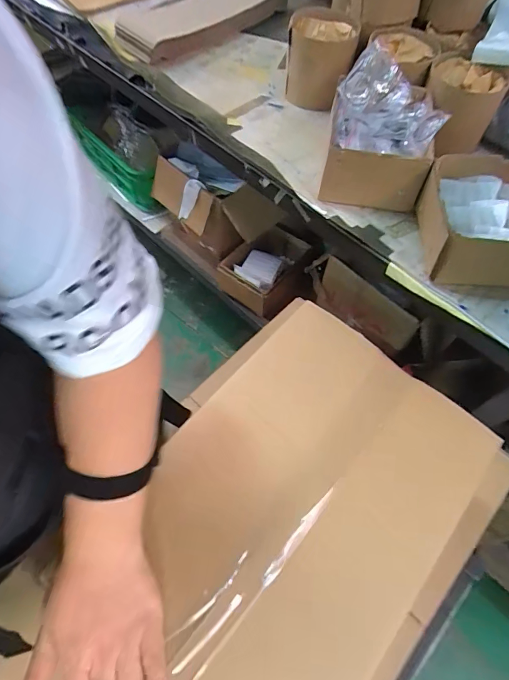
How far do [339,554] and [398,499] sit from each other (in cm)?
7.9

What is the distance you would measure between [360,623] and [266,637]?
0.09 m

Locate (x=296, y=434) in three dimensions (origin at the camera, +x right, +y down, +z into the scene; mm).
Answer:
(45, 101, 432)

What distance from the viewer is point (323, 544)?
1.306ft

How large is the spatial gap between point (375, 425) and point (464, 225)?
320mm

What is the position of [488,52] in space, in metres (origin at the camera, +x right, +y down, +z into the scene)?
(0.360, -0.443, 0.621)

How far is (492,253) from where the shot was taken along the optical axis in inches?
19.27

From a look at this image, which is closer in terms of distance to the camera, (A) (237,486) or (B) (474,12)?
(A) (237,486)

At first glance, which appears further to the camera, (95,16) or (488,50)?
(95,16)

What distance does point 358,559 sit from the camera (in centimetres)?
38.9

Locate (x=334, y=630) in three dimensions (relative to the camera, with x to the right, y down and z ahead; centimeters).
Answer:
(7.2, 26.3, 36.5)

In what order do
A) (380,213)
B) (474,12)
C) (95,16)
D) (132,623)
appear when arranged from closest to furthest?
(132,623) < (380,213) < (474,12) < (95,16)

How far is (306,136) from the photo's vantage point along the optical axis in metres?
0.69

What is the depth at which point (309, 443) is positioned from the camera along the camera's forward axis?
1.403ft

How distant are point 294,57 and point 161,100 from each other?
0.25 meters

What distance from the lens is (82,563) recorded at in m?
0.32

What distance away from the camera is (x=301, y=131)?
699 millimetres

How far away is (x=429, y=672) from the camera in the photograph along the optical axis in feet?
3.06

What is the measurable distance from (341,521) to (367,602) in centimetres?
7.1

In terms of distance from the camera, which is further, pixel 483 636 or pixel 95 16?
pixel 483 636

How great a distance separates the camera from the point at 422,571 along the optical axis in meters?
0.38

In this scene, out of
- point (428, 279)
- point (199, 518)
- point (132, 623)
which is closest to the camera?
point (132, 623)

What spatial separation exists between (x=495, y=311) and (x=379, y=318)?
302 millimetres
